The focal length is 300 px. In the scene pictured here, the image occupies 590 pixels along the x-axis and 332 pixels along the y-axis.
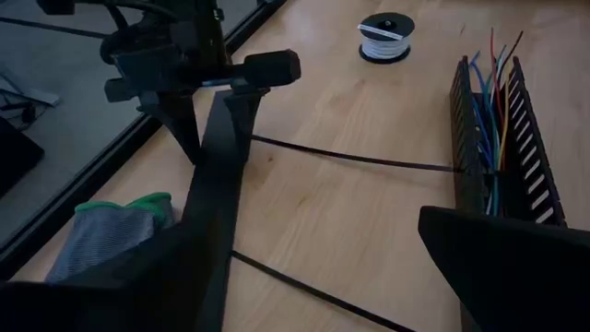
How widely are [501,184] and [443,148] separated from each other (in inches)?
2.42

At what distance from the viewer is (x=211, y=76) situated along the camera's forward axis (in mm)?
269

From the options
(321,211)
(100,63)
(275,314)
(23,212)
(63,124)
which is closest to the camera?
(275,314)

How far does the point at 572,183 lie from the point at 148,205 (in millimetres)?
355

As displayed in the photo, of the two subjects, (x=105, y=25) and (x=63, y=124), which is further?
(x=105, y=25)

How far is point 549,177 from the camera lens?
0.651 ft

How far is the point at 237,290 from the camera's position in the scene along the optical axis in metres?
0.235

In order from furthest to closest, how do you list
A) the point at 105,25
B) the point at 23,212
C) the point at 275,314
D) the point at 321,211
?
1. the point at 105,25
2. the point at 23,212
3. the point at 321,211
4. the point at 275,314

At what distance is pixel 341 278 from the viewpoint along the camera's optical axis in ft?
0.750

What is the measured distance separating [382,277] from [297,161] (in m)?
0.136

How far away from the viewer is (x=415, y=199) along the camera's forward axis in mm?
261

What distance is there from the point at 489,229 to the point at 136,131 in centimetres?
37.0

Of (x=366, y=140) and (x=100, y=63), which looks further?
(x=100, y=63)

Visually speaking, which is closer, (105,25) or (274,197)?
(274,197)

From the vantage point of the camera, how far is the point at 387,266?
0.751ft

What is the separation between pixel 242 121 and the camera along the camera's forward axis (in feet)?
0.945

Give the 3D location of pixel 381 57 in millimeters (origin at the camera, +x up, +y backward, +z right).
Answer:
(143, -383, 108)

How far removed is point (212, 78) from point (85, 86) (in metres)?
2.331

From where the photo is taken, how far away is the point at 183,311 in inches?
2.92

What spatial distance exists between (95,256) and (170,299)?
0.640 feet

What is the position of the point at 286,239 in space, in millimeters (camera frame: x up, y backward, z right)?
(-60, -255, -9)

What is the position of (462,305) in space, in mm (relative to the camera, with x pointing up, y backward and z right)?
(-94, -203, 114)

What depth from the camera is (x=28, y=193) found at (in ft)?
4.918
